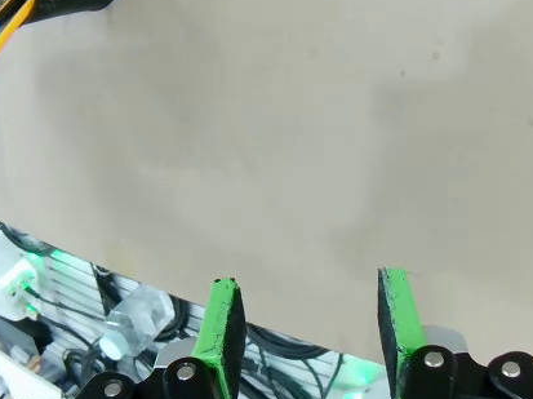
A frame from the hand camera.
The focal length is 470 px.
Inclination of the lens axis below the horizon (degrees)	54
